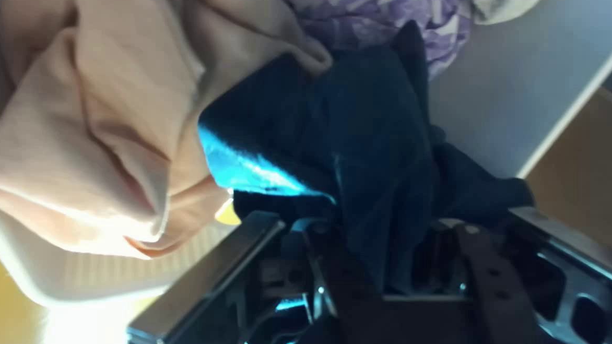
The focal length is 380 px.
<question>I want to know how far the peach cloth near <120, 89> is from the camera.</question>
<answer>15.0 cm</answer>
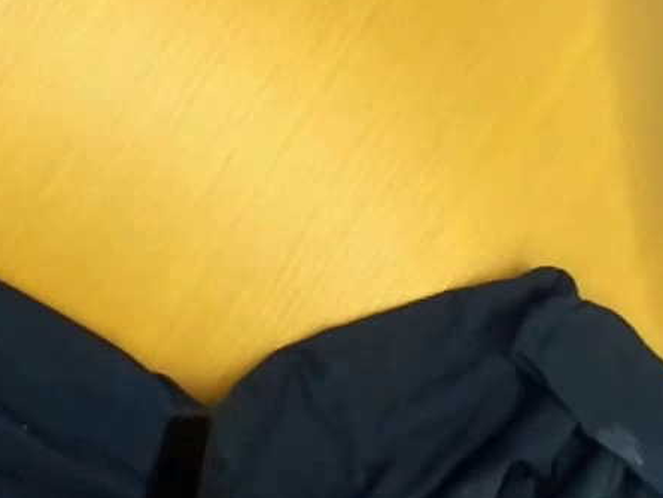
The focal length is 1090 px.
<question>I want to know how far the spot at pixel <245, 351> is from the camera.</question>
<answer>56.2 cm</answer>
